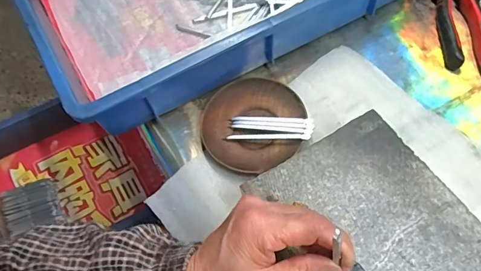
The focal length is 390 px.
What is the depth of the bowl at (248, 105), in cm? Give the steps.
Edge pixels: (201, 116), (307, 116)
True span ≈ 11.9 cm
Span in the image = 307 − 201 = 106 px
Distance from the camera = focal length × true span ÷ span in the image = 390 × 11.9 ÷ 106 = 43.8 cm
